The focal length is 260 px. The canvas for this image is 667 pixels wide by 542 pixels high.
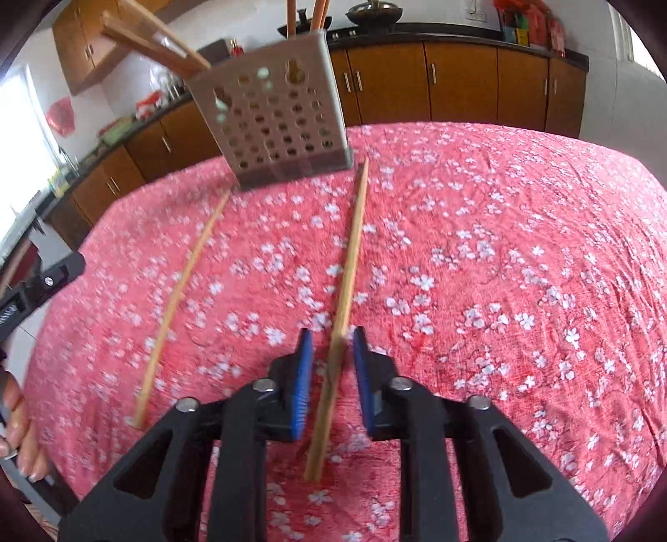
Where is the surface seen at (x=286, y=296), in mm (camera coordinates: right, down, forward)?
(-29, 16, 159)

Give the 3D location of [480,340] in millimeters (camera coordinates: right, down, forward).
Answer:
(76, 36, 114)

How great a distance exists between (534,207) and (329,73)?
8.03 inches

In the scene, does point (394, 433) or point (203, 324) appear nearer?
point (394, 433)

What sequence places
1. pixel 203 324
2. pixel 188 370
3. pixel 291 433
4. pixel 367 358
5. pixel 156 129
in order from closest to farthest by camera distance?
1. pixel 291 433
2. pixel 367 358
3. pixel 188 370
4. pixel 203 324
5. pixel 156 129

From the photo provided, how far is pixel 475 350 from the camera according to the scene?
11.2cm

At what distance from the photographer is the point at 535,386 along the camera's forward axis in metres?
0.089

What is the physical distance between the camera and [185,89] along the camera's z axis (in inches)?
51.24

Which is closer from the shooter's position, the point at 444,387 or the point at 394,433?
the point at 394,433

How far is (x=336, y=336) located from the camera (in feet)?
0.435

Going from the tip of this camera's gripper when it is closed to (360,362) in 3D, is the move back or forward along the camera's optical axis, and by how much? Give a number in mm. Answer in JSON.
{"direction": "back", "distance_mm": 35}

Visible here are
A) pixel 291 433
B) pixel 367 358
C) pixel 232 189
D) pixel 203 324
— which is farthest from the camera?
pixel 232 189

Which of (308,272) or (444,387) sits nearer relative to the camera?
(444,387)

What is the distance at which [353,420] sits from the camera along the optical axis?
10.5 centimetres

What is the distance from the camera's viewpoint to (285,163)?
0.781 feet

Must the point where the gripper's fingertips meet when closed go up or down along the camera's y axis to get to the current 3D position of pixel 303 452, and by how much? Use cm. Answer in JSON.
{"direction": "down", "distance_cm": 4.9}

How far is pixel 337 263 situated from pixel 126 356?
0.626 ft

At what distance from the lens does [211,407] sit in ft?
0.224

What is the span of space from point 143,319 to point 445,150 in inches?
13.33

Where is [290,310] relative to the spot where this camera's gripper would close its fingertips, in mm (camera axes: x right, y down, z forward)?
(-27, -13, 22)

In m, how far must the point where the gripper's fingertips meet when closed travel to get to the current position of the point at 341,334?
0.006

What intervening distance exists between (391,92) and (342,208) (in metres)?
1.200

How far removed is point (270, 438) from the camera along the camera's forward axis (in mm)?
65

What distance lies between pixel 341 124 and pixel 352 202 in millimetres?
77

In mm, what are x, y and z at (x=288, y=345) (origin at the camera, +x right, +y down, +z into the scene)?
(-25, 41, 137)

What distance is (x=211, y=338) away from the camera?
0.491 ft

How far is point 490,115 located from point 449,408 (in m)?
1.551
